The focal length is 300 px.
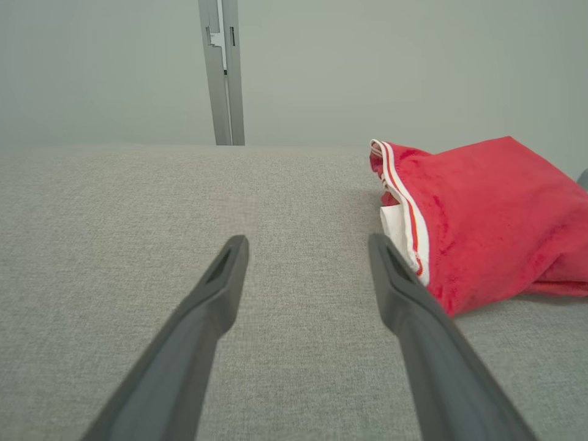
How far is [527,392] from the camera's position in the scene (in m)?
0.181

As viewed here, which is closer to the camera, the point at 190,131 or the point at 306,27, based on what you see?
the point at 306,27

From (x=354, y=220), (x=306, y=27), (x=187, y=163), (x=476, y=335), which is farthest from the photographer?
(x=306, y=27)

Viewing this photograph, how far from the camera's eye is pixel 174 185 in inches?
12.66

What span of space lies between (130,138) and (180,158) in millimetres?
427

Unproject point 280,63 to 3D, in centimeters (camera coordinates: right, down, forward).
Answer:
(-2.8, -32.7, 62.2)

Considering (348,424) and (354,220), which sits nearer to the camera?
(348,424)

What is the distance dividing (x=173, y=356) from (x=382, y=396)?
15.2 centimetres

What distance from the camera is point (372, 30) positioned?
591 mm

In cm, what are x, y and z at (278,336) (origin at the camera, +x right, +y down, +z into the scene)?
(-1.0, 7.5, 19.5)

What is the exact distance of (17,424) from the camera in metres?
0.149

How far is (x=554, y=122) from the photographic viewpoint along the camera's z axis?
2.373ft

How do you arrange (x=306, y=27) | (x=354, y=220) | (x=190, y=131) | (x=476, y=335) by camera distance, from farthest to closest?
(x=190, y=131), (x=306, y=27), (x=354, y=220), (x=476, y=335)

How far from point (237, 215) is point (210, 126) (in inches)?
19.08

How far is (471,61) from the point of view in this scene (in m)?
0.632

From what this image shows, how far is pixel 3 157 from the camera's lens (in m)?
0.367

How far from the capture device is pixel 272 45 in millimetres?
602

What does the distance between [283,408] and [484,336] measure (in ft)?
0.480

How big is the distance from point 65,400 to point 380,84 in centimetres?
70.7

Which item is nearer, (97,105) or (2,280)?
(2,280)

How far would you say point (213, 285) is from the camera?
8.5 cm

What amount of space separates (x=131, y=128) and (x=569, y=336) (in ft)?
2.656

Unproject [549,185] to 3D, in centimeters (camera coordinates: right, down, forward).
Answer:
(20.6, -2.8, 23.6)
